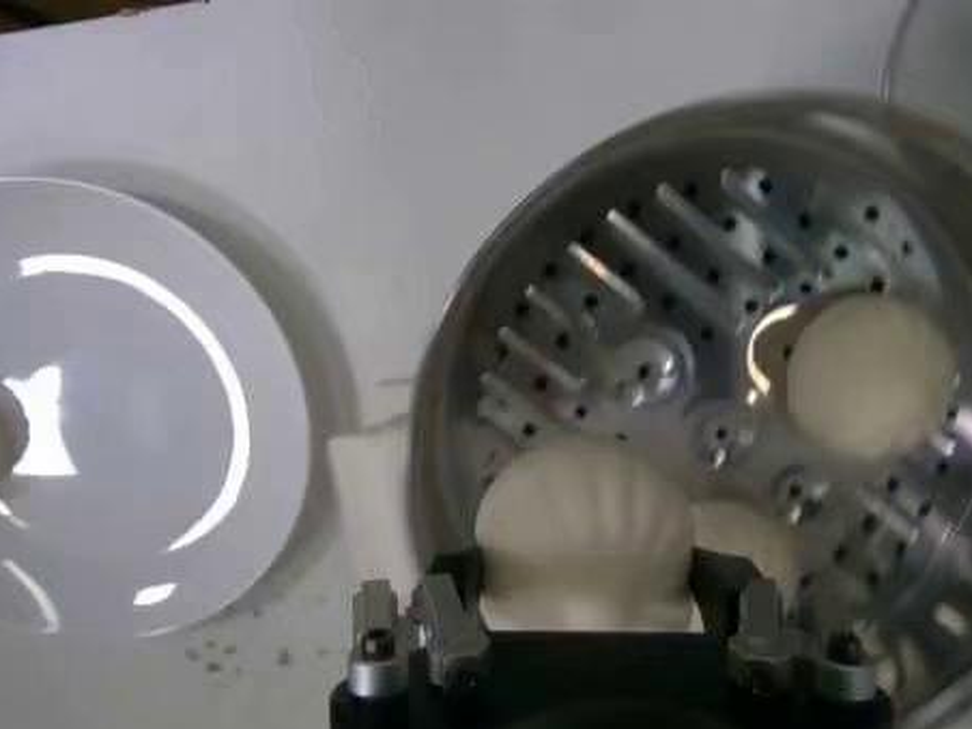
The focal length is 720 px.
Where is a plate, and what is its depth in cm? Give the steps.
Position in the image: (46, 295)
Opposite edges: (83, 183), (83, 631)
Span in pixels = 631 - 183 = 448 px
Physical span: about 31.4 cm
Distance from the camera = focal length * physical span / span in pixels = 720 * 31.4 / 448 = 50.5 cm
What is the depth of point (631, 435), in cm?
35.7
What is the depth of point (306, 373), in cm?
49.0
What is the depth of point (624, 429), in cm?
35.6
